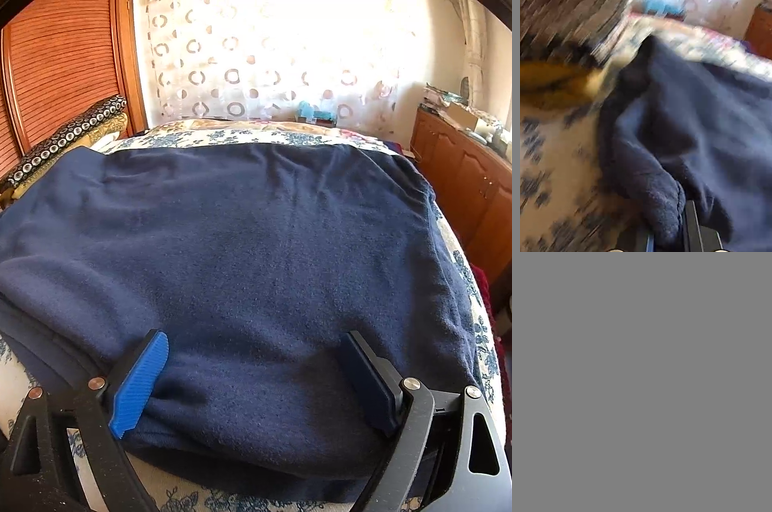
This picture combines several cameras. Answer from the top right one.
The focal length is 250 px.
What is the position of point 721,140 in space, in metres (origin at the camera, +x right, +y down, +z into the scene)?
(0.066, 0.012, 0.214)

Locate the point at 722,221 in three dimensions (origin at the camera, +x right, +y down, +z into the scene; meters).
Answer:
(0.053, 0.066, 0.160)

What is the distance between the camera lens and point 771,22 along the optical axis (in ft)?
6.037

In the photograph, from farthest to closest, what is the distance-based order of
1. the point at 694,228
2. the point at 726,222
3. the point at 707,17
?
the point at 707,17
the point at 726,222
the point at 694,228

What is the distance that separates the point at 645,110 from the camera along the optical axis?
21.3cm

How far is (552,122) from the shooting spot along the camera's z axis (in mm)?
198

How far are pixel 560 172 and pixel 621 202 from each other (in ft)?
0.153

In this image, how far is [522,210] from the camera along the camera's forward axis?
134 mm

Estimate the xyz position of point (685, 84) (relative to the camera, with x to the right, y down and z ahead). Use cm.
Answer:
(3.9, -4.1, 24.6)

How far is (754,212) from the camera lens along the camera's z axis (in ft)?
0.565

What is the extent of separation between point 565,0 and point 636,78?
0.115 metres

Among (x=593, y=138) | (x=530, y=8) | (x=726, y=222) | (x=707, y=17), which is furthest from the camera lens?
(x=707, y=17)

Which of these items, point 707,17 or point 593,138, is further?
point 707,17

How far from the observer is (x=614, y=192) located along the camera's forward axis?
0.158m

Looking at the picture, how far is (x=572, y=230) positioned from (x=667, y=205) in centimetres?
6.4

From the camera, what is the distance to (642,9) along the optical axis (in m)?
1.938

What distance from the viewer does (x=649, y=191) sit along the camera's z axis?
11.2cm

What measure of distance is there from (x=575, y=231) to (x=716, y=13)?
2.274m

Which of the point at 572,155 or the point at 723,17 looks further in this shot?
the point at 723,17

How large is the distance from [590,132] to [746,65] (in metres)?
0.318

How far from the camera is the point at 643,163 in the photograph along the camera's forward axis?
0.131 m

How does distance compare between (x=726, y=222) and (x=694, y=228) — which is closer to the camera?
(x=694, y=228)
